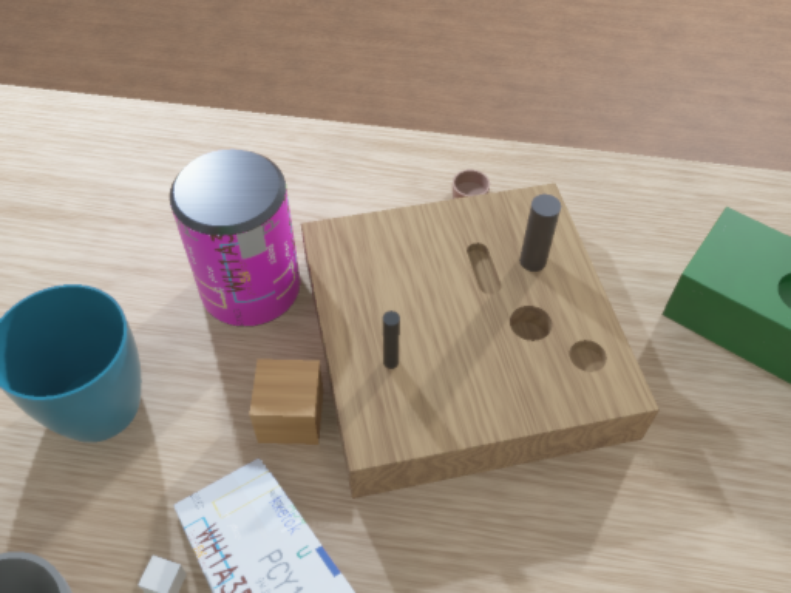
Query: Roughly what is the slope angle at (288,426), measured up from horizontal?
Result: 90°
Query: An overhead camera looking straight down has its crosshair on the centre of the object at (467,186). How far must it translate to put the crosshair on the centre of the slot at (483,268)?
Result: 11 cm
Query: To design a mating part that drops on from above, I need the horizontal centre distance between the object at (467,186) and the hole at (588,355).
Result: 19 cm
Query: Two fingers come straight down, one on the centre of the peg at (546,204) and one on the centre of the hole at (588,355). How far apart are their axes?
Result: 8 cm
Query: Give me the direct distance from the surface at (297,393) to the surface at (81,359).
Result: 16 cm
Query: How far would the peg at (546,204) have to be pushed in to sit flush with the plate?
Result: 6 cm
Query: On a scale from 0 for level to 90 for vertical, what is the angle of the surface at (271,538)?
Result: 33°
